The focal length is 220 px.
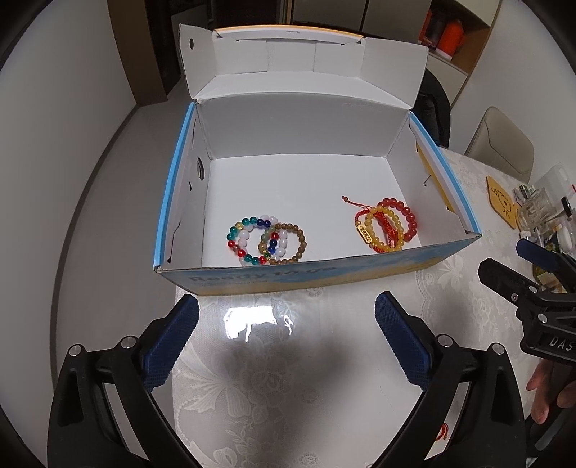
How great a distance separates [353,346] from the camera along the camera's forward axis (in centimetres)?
24.2

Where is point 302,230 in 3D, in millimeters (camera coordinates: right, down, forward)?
(22, -8, 289)

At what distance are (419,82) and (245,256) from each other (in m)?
0.371

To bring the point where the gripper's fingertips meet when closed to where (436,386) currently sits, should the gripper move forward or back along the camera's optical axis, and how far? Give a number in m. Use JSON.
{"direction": "back", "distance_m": 0.085}

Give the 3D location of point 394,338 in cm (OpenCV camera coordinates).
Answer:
(5.1, 4.8, 8.8)

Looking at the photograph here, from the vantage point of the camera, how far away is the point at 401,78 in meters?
0.274

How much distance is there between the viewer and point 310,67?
389mm

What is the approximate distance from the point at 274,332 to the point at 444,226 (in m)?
0.265

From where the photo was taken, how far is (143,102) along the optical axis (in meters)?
1.591

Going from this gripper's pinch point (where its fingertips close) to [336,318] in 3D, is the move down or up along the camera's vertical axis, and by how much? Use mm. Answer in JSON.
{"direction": "down", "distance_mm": 66}

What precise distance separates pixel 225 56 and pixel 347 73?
27.9cm

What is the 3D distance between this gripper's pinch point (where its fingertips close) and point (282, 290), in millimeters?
137

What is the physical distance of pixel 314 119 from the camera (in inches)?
11.61

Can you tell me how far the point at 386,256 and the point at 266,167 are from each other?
0.239m

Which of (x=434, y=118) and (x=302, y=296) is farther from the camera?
(x=434, y=118)

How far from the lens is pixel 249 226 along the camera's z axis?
0.284 m

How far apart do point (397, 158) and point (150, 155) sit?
1.612 metres

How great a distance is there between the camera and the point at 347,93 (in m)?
0.268

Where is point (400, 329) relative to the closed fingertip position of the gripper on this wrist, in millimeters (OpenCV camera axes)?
(51, 6, -48)

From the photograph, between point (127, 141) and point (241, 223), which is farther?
point (127, 141)

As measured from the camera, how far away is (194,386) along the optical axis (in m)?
0.205

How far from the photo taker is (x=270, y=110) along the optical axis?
273 millimetres

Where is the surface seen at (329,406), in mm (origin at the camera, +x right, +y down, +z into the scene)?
(53, 205, 207)

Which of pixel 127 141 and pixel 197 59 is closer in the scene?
pixel 197 59

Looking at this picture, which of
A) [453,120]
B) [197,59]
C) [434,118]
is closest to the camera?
[197,59]

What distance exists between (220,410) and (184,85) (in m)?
2.626

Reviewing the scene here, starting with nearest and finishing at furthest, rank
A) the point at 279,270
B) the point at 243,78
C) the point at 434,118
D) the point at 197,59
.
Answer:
1. the point at 279,270
2. the point at 197,59
3. the point at 243,78
4. the point at 434,118
